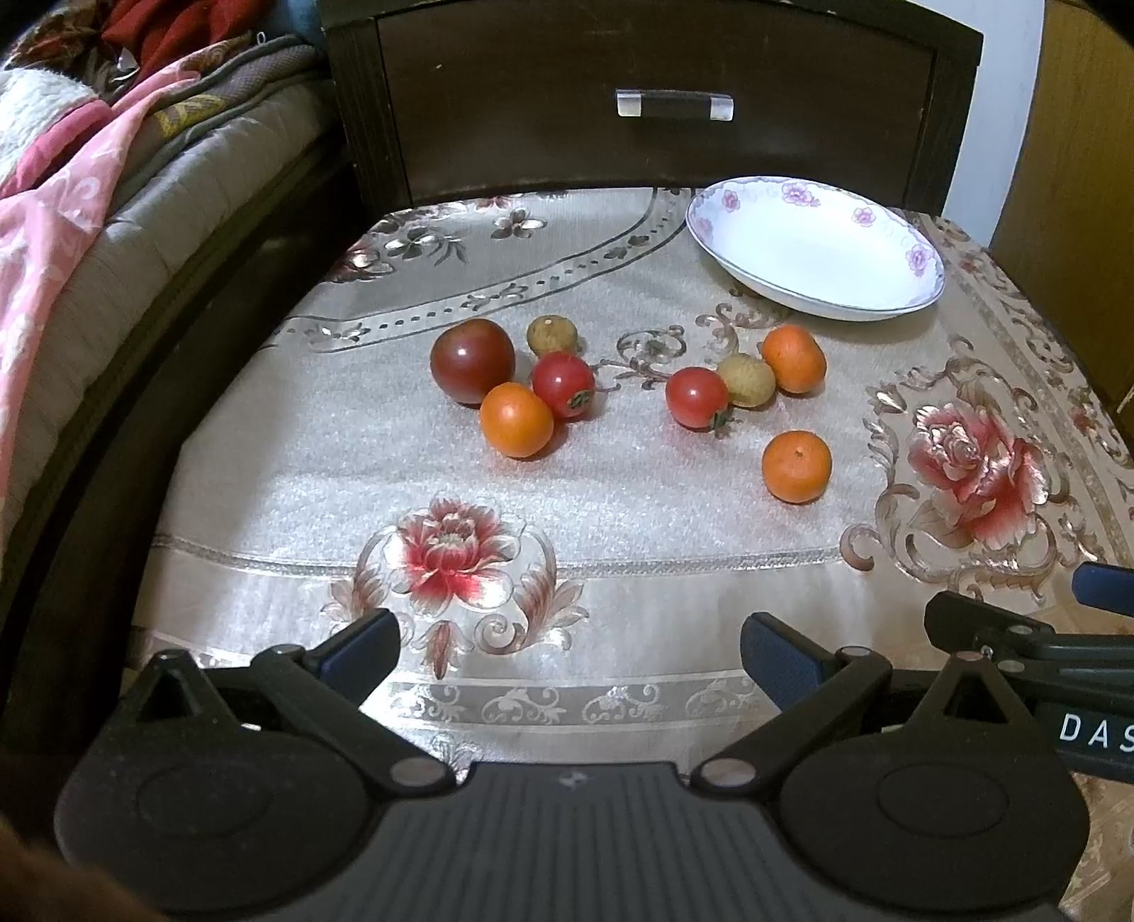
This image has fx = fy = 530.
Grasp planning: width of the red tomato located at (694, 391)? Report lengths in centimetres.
2.9 cm wide.
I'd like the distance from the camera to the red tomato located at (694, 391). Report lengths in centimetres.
I'd say 23.1 cm.
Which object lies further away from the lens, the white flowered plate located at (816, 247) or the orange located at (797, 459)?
The white flowered plate is farther.
